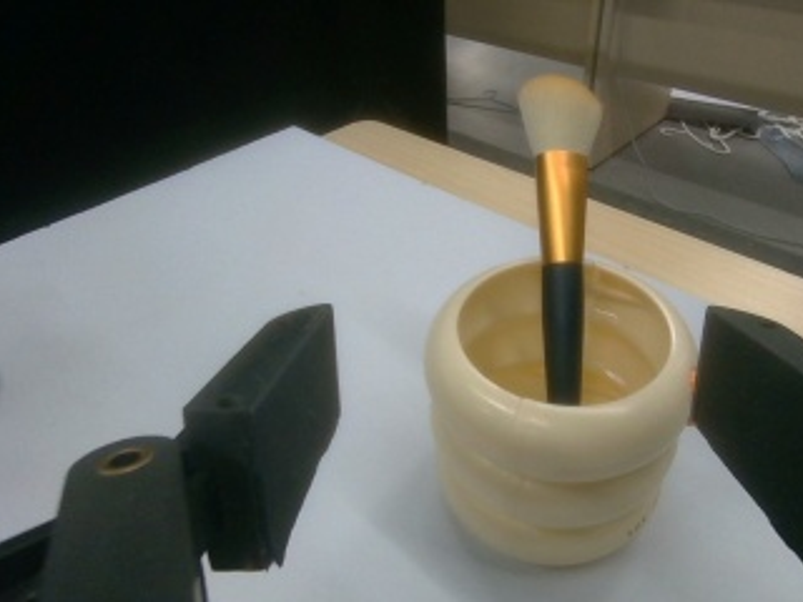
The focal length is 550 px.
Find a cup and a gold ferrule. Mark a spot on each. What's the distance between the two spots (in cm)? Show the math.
Cup: at (550, 470), depth ≈ 18.4 cm
Gold ferrule: at (560, 164), depth ≈ 22.4 cm
Difference in the image plane ≈ 11.4 cm
Depth difference = 22.4 − 18.4 = 4.0 cm
Total distance = √(difference in the image plane² + depth difference²) = √(11.4² + 4.0²) = 12.1 cm
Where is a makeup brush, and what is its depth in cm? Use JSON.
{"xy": [560, 106], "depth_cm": 21.9}
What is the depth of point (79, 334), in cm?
35.1
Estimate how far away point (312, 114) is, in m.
1.090
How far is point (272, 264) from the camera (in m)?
0.403
